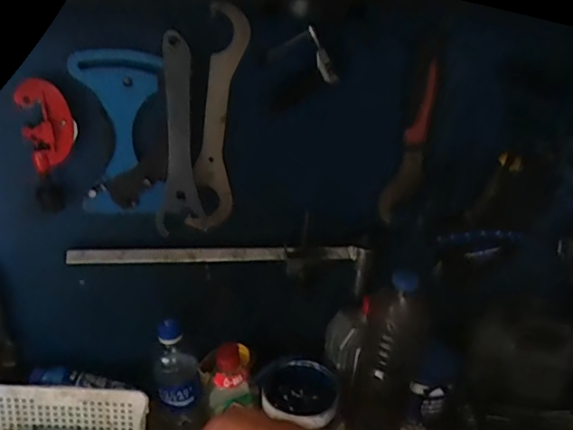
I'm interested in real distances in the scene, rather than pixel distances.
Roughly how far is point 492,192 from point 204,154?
35.8cm

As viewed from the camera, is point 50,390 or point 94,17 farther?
point 50,390

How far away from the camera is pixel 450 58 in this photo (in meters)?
0.477

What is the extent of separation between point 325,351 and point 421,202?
0.244m

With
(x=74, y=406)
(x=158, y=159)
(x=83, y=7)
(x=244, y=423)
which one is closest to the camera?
(x=244, y=423)

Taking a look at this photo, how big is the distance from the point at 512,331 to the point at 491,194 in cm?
20.3

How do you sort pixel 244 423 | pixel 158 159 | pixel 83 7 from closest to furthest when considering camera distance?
pixel 244 423 → pixel 83 7 → pixel 158 159

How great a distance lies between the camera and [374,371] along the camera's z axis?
67.5cm

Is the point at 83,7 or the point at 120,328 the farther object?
the point at 120,328

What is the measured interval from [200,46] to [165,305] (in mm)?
347

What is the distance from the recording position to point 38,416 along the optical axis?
2.303 feet

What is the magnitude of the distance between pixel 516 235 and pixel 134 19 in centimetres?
54.6

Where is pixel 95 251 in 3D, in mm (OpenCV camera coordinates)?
(-238, 46, 670)

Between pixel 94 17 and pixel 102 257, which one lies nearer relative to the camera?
pixel 94 17

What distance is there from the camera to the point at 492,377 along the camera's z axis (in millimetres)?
725

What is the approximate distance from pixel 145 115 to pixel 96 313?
290 mm

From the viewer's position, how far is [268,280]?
0.714m

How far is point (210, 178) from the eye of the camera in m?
0.671

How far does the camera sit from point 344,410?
0.761 m

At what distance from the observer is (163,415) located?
0.766m

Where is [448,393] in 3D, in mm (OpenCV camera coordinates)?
(213, 235, 709)

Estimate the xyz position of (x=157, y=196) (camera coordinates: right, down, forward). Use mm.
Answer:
(-156, -22, 651)

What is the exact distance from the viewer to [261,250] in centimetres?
70.5
